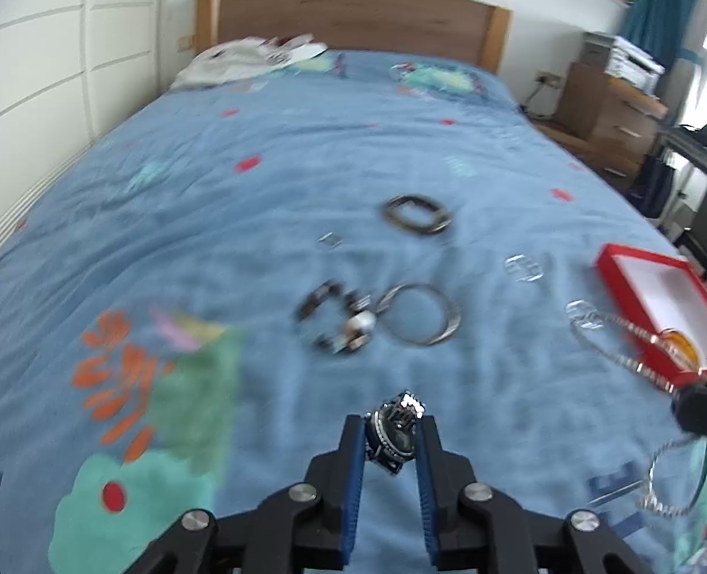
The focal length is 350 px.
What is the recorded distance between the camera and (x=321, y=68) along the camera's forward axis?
1.19m

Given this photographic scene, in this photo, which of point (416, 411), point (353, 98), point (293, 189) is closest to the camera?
point (416, 411)

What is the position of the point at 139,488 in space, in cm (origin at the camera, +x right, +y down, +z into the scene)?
(-15.4, 13.1, 18.1)

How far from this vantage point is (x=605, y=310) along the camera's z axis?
0.33m

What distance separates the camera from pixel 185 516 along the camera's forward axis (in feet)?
0.21

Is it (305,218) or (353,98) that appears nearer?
(305,218)

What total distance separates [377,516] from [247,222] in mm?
321

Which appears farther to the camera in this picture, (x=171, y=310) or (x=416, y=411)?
(x=171, y=310)

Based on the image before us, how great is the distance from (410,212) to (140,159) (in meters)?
0.52

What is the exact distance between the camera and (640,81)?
1.21 metres

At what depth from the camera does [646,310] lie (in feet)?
0.96

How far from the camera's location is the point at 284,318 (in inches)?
11.39

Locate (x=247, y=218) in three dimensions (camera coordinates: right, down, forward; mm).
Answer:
(-122, -80, 389)

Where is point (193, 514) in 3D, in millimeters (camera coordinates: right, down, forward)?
(-40, 52, 65)

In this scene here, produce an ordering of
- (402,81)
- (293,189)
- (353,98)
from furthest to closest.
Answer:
(402,81) → (353,98) → (293,189)

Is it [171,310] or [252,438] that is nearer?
[252,438]

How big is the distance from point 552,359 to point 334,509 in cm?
27.2

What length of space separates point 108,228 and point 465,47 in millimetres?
1801

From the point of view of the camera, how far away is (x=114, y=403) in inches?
8.77

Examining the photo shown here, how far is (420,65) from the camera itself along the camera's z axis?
124.9 cm

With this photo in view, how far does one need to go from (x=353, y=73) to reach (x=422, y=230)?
1117mm

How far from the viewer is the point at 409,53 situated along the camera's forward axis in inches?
58.39

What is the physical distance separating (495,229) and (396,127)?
0.41 metres
